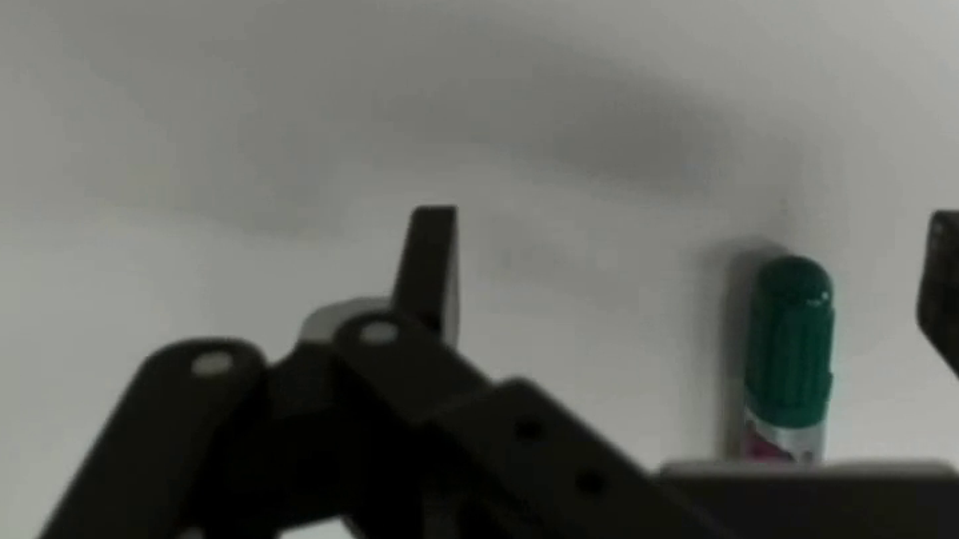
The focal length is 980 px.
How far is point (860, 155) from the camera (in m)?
0.188
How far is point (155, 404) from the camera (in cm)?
10.4
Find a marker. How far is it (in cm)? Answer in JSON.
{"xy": [792, 316], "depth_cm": 18.9}
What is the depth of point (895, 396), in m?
0.221
